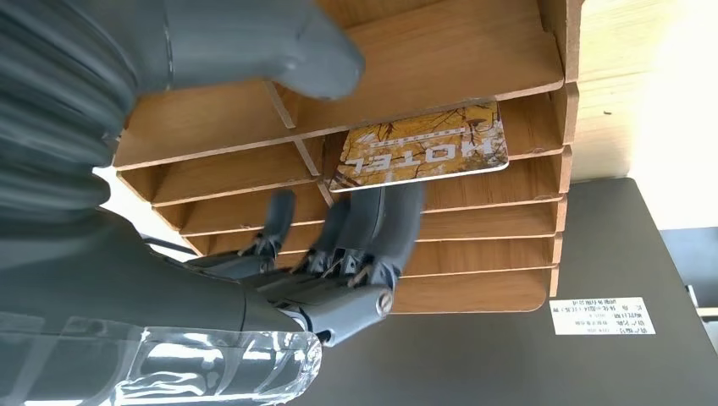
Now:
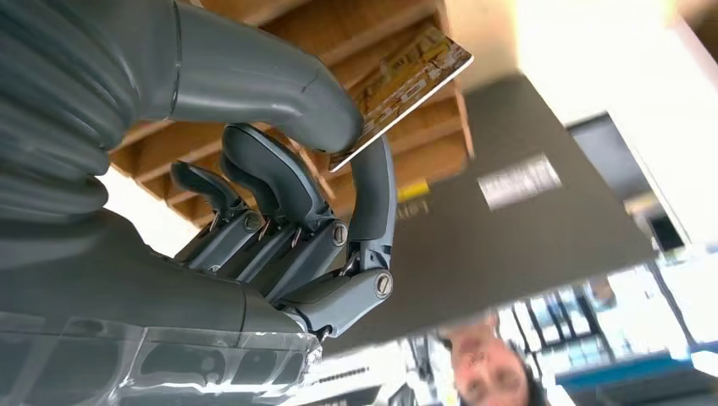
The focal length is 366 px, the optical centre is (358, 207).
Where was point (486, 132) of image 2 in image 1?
[572, 242]
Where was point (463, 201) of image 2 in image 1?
[526, 318]
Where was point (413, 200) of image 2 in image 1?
hidden
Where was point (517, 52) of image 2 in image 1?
[631, 159]
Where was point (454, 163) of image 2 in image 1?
[530, 303]
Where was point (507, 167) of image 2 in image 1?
[589, 295]
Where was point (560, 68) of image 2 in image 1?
[679, 182]
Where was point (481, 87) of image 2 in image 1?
[577, 184]
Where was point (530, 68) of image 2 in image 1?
[642, 176]
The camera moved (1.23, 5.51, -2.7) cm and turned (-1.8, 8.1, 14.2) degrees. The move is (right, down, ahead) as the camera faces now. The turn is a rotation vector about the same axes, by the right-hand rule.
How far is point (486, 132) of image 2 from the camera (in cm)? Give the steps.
In image 1: (572, 242)
Lens distortion: small
Without the rotation = (572, 242) rotated by (1.8, -8.1, -14.2) degrees = (508, 185)
Parallax in y = 185 - 132 = 53 px
Pixels from centre = 185 - 207 = -22 px
Depth = (focal length * move down - pixels from centre * move ahead) / parallax = (366 * 5.51 - (-22) * (-2.7)) / 53 = (2016.66 - 59.4) / 53 = 1957.26 / 53 = 36.9 cm
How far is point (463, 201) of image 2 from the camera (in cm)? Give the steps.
In image 1: (526, 318)
Lens distortion: small
Without the rotation = (526, 318) rotated by (1.8, -8.1, -14.2) degrees = (485, 264)
Parallax in y = 264 - 201 = 63 px
Pixels from centre = 264 - 207 = 57 px
Depth = (focal length * move down - pixels from centre * move ahead) / parallax = (366 * 5.51 - 57 * (-2.7)) / 63 = (2016.66 - (-153.9)) / 63 = 2170.56 / 63 = 34.5 cm
